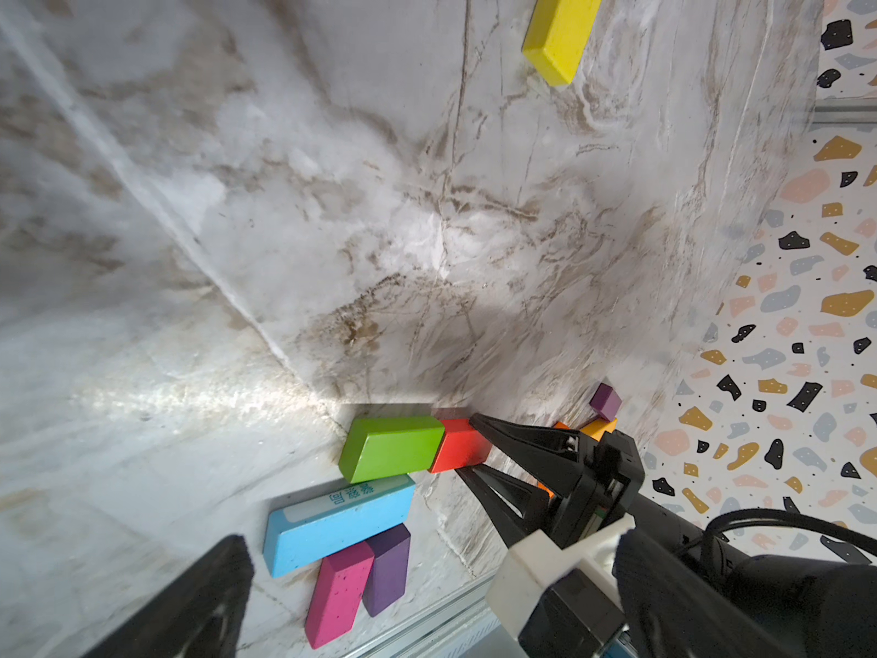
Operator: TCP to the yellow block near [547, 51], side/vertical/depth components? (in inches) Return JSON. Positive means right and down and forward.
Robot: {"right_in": 2.1, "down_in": -4.8, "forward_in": 5.8}
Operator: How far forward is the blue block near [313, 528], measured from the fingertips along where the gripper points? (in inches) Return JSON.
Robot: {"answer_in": 2.5}
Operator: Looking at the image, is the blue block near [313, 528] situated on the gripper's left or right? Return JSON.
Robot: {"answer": "left"}
